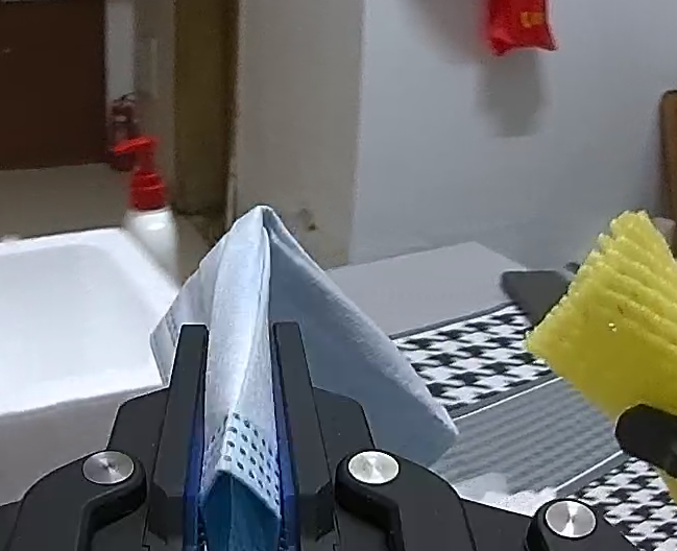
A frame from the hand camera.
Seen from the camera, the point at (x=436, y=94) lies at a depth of 162.7 centimeters.
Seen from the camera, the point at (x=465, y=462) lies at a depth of 44.7 centimeters.
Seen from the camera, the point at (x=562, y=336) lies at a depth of 20.5 centimeters.
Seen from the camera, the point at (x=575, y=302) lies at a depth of 19.9 centimeters.
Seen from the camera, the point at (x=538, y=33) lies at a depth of 161.3 centimeters.
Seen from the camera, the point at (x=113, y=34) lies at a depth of 354.5 centimeters.
